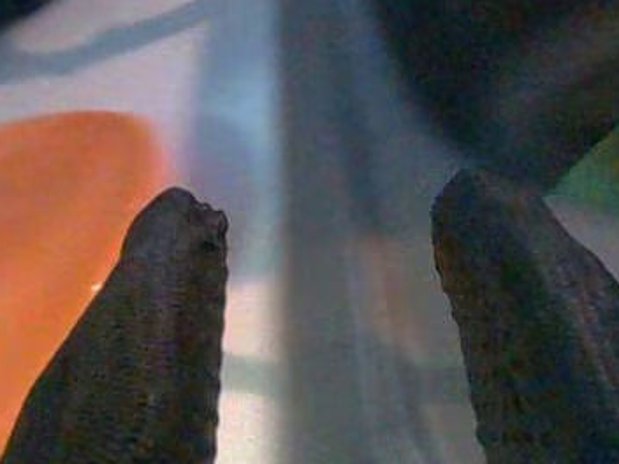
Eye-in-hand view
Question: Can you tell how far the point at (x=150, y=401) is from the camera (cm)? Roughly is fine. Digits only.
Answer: 6

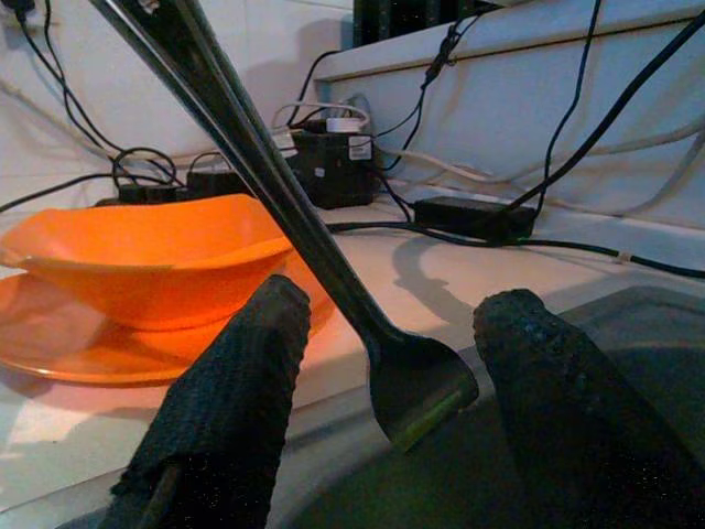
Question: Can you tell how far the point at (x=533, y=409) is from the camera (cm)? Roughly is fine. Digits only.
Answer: 8

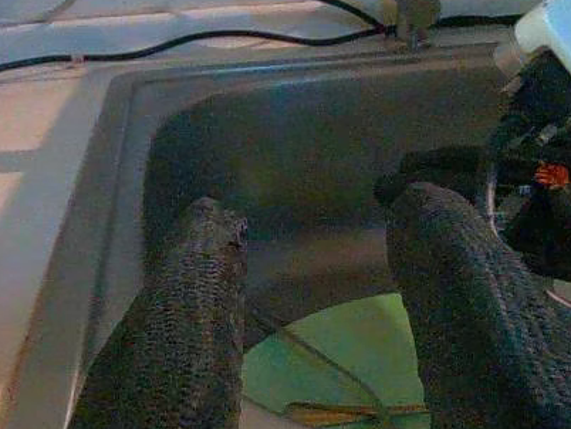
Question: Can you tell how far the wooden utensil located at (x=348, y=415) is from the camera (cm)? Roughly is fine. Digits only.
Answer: 37

